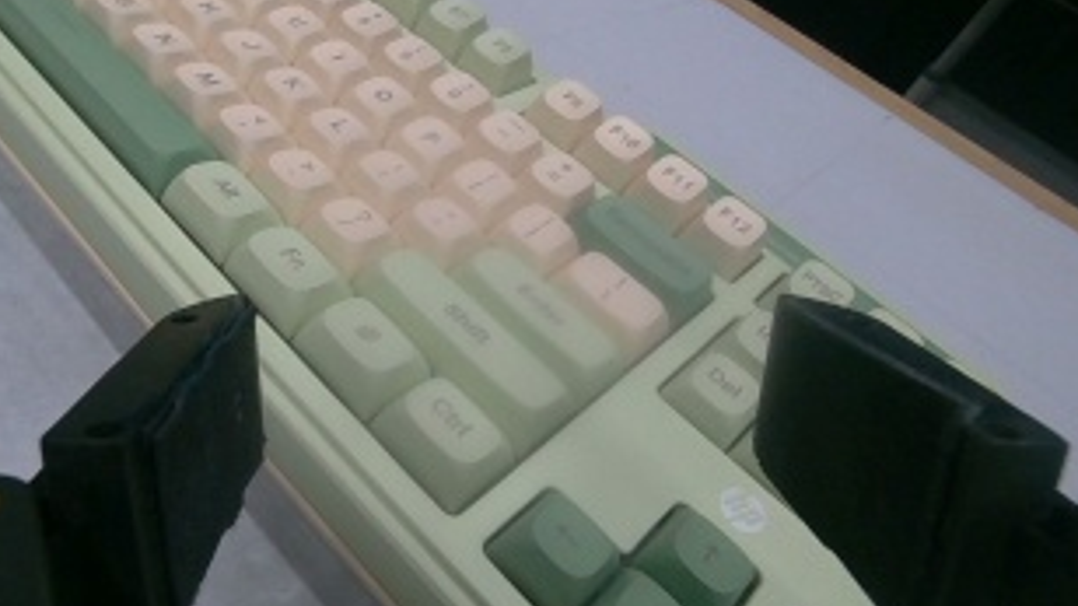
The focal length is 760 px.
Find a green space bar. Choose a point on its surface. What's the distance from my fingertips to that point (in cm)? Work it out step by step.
Where the fingertips would meet: at (510, 366), depth ≈ 11.2 cm
Green space bar: at (155, 138), depth ≈ 16.8 cm
Ahead = object depth - fingertip depth = 16.8 - 11.2 = 5.6 cm
Right of the fingertips ≈ -7.4 cm
Down from the fingertips ≈ -4.7 cm
Straight-line distance = sqrt(ahead^2 + right^2 + down^2) = sqrt(5.6^2 + (-7.4)^2 + (-4.7)^2) = 10.4 cm
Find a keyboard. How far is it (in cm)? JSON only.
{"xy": [306, 138], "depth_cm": 18.6}
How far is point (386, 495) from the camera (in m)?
0.134
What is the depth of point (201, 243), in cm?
16.1
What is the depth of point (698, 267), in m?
0.184
